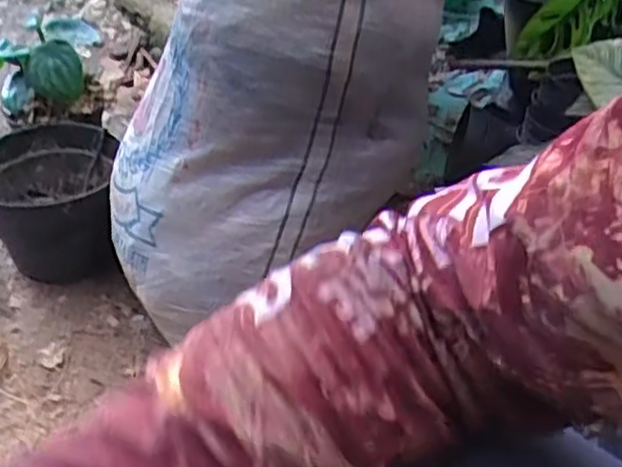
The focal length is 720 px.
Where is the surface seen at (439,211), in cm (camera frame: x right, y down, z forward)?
(6.1, -1.0, 33.8)

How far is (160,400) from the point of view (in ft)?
0.955

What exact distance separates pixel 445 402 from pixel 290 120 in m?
0.519

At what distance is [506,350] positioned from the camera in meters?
0.304

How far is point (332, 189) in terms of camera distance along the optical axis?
827mm

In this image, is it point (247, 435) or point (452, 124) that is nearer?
point (247, 435)

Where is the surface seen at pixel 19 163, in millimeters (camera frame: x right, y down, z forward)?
(-435, -105, 1071)

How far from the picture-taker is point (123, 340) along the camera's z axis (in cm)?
96.3

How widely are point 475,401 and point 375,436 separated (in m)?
0.051

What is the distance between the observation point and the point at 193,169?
0.789 metres

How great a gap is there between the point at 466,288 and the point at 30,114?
101.3 cm

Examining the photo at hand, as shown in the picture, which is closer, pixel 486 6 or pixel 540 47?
pixel 540 47

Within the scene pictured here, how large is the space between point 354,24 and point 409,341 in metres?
0.484

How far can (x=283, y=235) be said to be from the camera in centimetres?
80.6

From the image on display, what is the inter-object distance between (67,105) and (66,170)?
0.394 ft

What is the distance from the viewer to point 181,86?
0.785 metres

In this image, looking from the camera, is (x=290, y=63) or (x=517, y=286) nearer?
(x=517, y=286)

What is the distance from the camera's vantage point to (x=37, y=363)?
93.6 centimetres

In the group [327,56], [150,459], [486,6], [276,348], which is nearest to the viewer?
[150,459]

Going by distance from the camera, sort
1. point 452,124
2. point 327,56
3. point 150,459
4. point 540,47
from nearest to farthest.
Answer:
point 150,459 → point 327,56 → point 540,47 → point 452,124

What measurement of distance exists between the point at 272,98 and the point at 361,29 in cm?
12.2

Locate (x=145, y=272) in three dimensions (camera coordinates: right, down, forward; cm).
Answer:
(-19.4, 4.5, 84.0)

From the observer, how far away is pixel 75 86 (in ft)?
3.661
